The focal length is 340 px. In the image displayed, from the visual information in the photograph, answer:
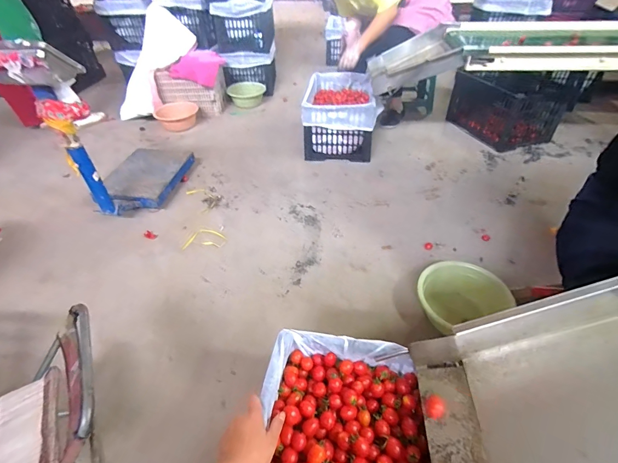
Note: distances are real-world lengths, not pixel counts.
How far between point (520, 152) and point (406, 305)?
1.180m

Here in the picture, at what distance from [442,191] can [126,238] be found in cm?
132.8

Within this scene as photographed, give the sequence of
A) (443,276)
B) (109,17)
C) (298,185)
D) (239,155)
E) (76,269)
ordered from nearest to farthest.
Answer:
(443,276) < (76,269) < (298,185) < (239,155) < (109,17)

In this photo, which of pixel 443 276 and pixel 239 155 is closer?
pixel 443 276

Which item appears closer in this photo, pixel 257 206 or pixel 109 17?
pixel 257 206

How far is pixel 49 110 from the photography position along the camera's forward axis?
3.399ft

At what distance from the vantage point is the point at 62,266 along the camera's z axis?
1.247 m

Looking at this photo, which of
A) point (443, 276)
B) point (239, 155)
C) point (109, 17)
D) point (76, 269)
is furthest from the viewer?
point (109, 17)

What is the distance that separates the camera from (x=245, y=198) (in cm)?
149.0

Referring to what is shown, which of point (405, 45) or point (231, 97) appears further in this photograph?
point (231, 97)

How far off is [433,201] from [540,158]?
0.675m

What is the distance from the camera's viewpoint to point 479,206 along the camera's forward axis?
4.479ft

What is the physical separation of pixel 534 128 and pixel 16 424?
2191 millimetres

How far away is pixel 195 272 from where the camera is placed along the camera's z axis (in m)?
1.184

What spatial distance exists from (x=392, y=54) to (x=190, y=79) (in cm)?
113.5

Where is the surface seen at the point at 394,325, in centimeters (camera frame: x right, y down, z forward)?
(25.7, 28.2, 100.8)

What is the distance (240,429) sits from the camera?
1.738 feet

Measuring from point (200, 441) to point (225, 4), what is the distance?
2.272 m

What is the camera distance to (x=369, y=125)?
1.568m

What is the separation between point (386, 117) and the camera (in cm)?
199.1

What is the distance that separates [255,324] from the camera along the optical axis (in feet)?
3.378

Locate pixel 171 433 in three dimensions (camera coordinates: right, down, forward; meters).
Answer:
(-0.332, 0.487, 0.811)

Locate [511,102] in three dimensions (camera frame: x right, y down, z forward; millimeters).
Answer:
(975, -622, 1620)
